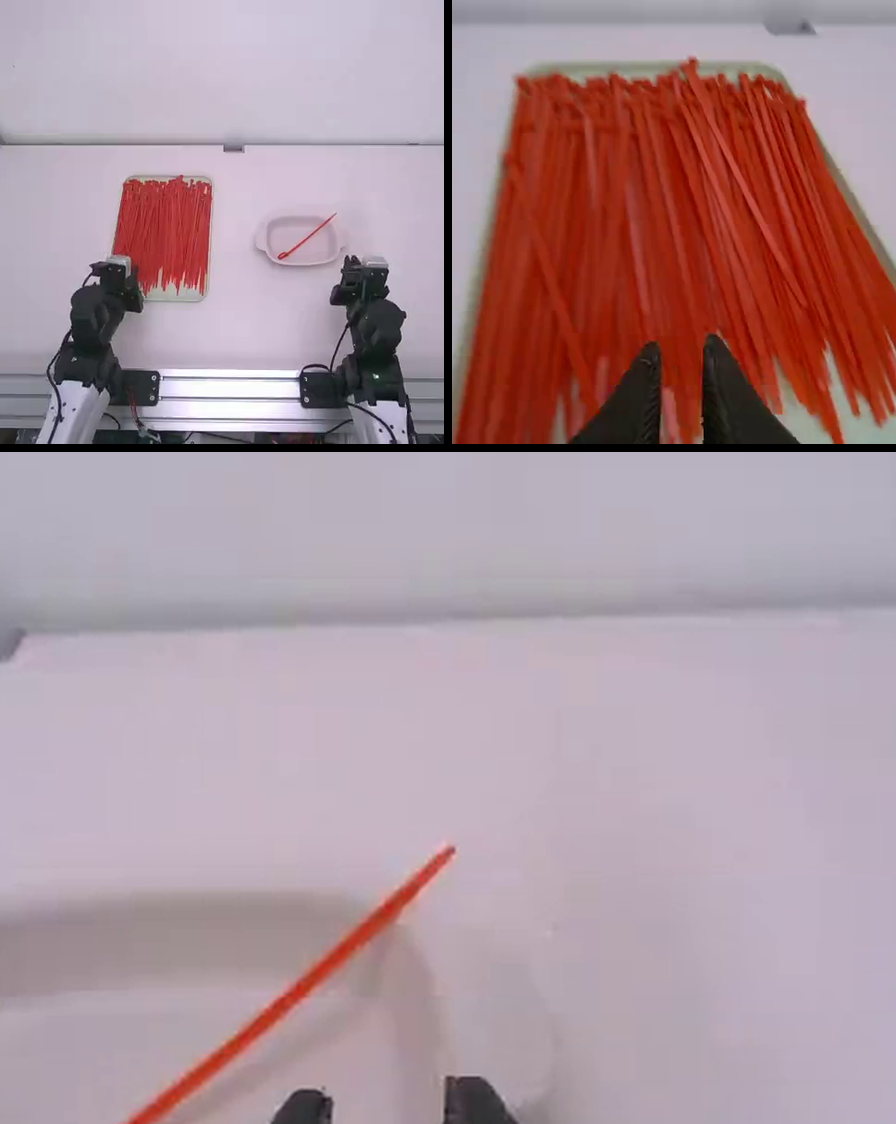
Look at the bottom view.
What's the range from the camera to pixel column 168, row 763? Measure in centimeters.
42.5 centimeters.
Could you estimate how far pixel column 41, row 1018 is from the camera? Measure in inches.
11.7 inches.
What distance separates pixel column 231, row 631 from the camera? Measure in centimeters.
53.7 centimeters.
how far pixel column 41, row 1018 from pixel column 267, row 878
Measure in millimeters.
92 millimeters.
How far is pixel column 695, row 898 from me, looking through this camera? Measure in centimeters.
36.1 centimeters.
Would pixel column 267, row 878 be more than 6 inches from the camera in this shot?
Yep.
